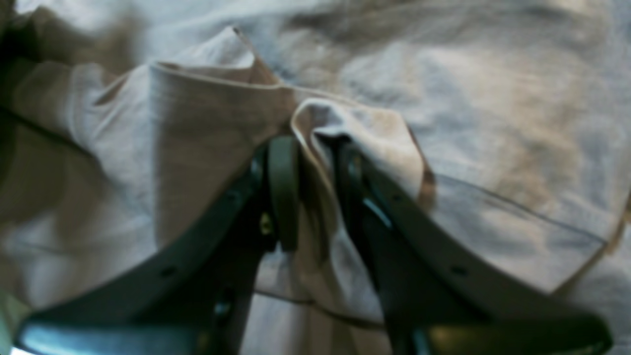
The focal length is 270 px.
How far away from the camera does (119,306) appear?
47 mm

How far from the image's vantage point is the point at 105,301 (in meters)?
0.049

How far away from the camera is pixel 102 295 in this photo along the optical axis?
50mm

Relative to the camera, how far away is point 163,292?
0.051 metres

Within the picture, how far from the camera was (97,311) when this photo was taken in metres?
0.046

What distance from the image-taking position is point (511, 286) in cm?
5.2

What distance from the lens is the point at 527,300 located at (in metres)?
0.049
